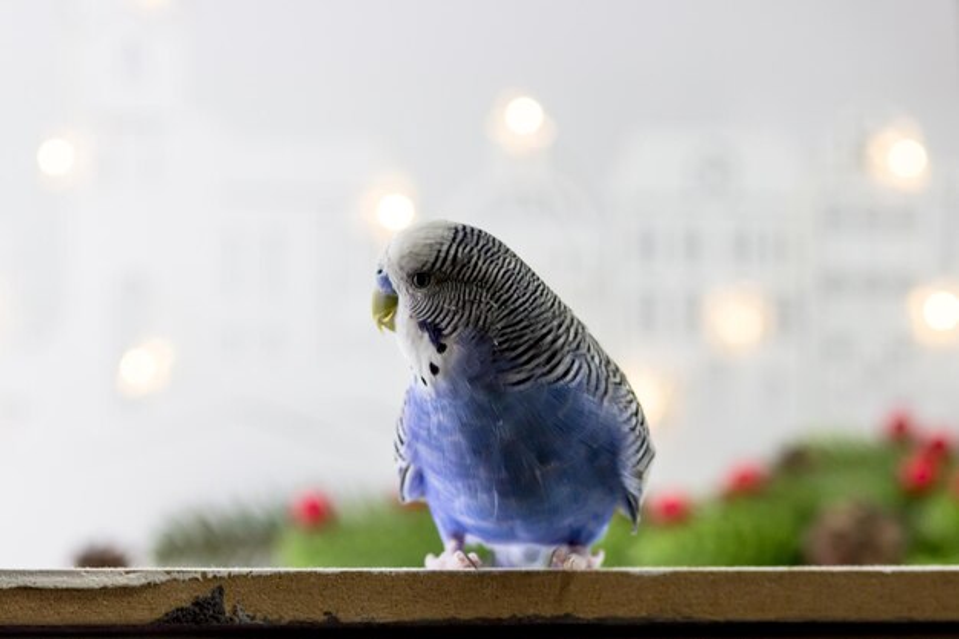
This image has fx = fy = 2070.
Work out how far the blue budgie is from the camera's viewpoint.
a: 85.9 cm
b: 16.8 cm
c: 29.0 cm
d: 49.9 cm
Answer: d: 49.9 cm
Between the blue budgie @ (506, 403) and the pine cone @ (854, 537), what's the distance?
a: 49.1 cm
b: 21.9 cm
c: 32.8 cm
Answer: c: 32.8 cm
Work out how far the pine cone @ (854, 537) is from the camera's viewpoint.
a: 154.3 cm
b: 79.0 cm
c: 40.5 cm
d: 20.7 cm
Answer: b: 79.0 cm
